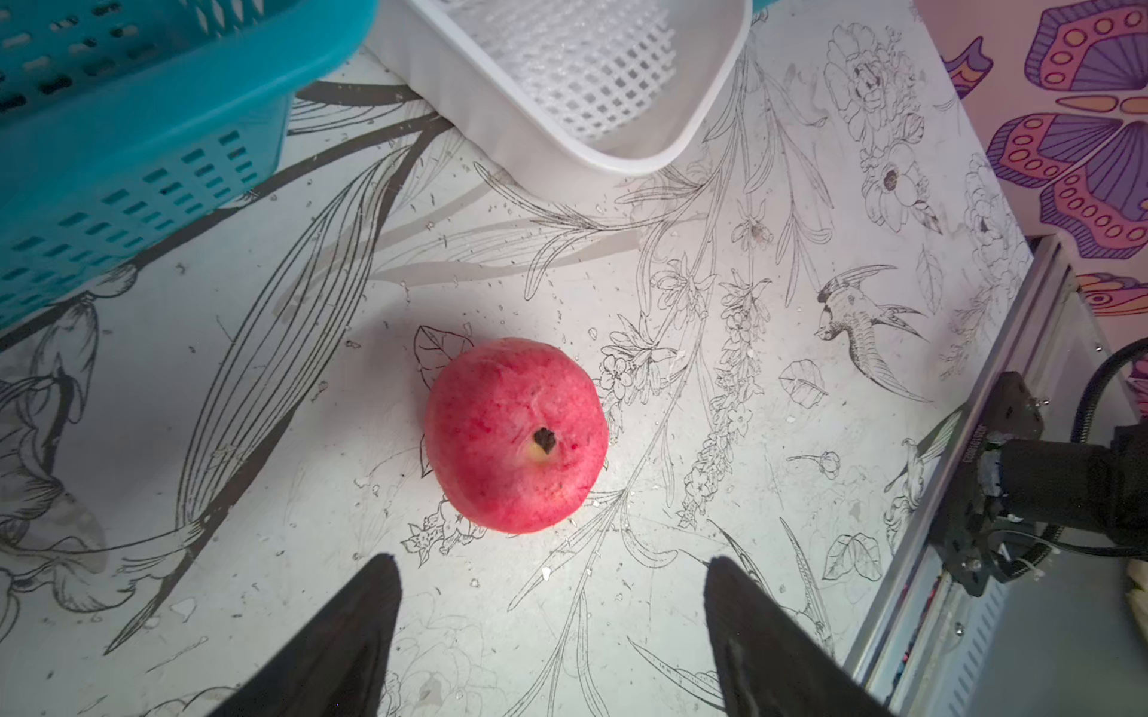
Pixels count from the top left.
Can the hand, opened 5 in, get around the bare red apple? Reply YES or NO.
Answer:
YES
